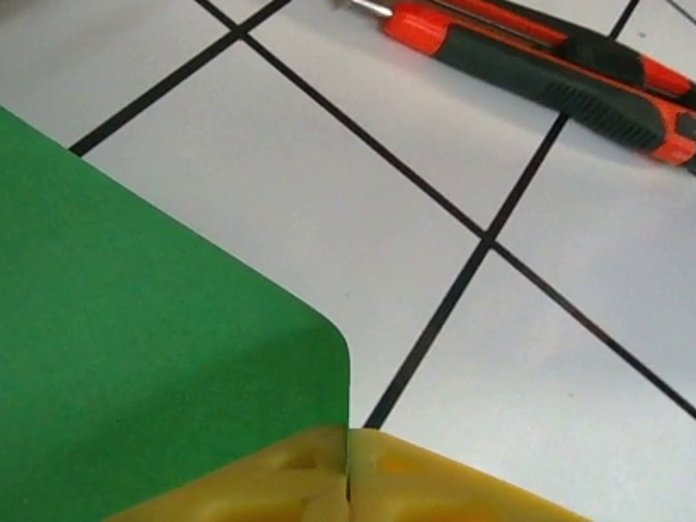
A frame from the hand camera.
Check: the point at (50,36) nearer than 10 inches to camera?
yes
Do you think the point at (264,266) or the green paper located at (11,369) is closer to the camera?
the green paper located at (11,369)
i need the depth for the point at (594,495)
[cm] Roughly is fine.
18 centimeters
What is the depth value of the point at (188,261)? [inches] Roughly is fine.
6 inches
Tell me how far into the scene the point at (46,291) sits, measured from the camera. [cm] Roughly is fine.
14 centimeters
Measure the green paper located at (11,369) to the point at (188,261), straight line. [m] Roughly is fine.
0.04 meters
